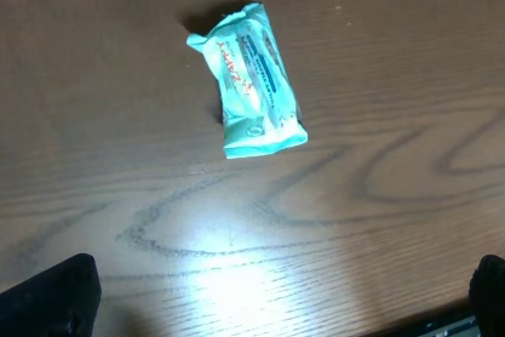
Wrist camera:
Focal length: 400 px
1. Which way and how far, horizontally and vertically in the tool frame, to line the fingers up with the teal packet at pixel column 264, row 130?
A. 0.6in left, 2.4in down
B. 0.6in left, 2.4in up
A
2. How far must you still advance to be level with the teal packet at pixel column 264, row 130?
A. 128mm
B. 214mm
B
